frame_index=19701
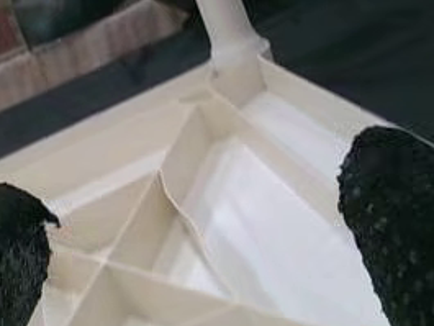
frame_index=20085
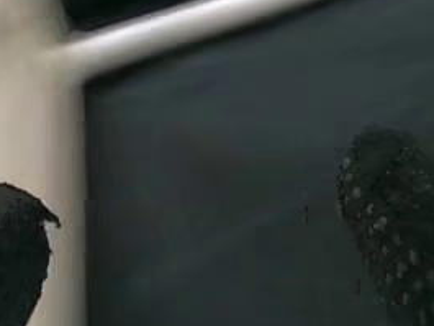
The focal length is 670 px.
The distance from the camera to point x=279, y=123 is 45.8cm.
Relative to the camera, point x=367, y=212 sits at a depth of 9.7cm.
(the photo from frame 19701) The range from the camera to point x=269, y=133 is 45.5cm.
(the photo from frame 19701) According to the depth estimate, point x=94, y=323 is 32.0cm from the camera.
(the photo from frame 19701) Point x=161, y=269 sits 36.6cm from the camera.
